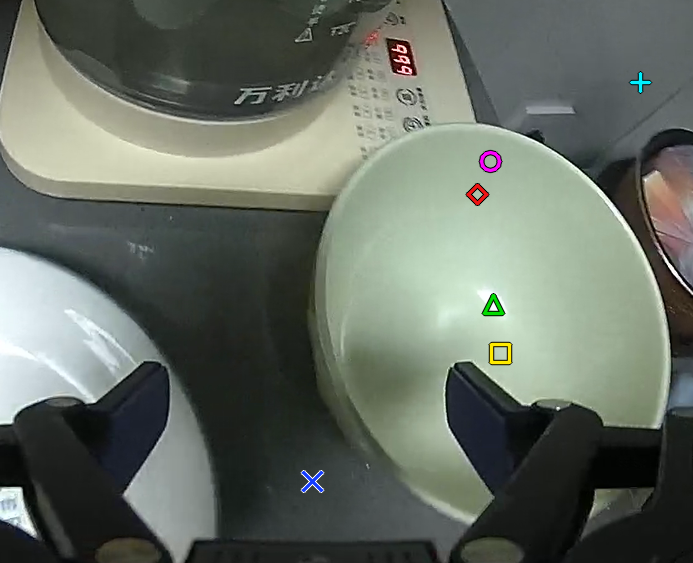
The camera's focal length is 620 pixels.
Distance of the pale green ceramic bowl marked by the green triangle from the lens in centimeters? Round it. From where the picture was taken, the pale green ceramic bowl marked by the green triangle is about 27 cm away.
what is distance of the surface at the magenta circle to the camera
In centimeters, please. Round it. In this image, the depth of the surface at the magenta circle is roughly 23 cm.
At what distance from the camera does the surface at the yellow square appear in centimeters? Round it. By my estimate, the surface at the yellow square is 27 cm from the camera.
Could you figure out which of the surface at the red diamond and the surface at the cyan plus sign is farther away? Between the surface at the red diamond and the surface at the cyan plus sign, the object deeper in the scene is the surface at the cyan plus sign.
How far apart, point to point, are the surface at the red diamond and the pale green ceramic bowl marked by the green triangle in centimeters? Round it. From the surface at the red diamond to the pale green ceramic bowl marked by the green triangle it is 5 cm.
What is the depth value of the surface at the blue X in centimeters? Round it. The estimated depth of the surface at the blue X from the camera is 23 cm.
